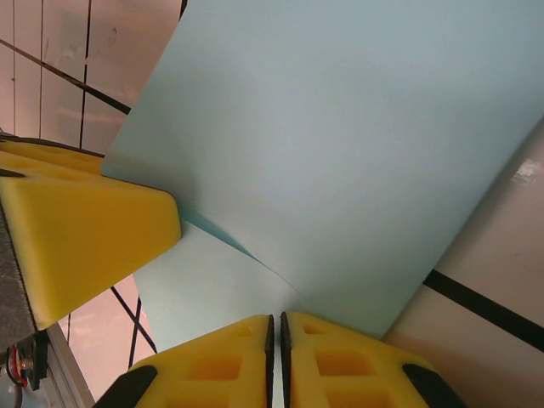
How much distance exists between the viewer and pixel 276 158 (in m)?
0.092

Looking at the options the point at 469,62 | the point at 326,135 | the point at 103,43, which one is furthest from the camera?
the point at 103,43

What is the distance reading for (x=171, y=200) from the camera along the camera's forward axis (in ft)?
0.344

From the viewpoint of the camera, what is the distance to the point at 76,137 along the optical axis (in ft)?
0.719

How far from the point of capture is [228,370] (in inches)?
2.80

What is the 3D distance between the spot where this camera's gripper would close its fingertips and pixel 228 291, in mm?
23

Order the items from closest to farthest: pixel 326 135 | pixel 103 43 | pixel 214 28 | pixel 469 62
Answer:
1. pixel 469 62
2. pixel 326 135
3. pixel 214 28
4. pixel 103 43

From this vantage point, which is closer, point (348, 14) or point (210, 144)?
point (348, 14)

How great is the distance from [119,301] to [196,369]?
0.463 ft

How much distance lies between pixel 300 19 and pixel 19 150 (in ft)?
0.319

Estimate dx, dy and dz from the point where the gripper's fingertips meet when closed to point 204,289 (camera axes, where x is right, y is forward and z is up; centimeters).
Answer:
(-2.5, 2.3, 0.6)

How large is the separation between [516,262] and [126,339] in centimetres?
18.7

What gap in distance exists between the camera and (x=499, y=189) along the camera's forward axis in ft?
0.201

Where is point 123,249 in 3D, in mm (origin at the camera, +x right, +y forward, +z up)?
(-40, 90, -11)

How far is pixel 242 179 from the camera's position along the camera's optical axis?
10.0 centimetres

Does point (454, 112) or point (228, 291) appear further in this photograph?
point (228, 291)

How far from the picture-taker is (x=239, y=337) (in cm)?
7.6

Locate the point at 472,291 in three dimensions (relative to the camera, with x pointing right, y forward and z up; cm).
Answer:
(4.0, 6.6, -1.7)

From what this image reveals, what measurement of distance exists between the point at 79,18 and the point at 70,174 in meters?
0.160

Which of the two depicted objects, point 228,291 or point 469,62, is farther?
point 228,291

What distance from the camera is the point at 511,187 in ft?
0.197

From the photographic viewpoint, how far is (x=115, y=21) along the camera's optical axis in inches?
6.55

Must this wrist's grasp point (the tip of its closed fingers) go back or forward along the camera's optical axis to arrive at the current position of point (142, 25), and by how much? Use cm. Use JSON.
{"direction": "forward", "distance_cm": 5.5}

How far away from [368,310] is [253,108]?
0.062 meters

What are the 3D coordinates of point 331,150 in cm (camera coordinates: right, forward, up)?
(1.5, 8.1, 1.4)

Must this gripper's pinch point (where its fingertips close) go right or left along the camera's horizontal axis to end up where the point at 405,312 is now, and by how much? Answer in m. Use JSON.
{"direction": "right", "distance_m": 0.028}

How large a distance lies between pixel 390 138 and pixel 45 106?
287mm
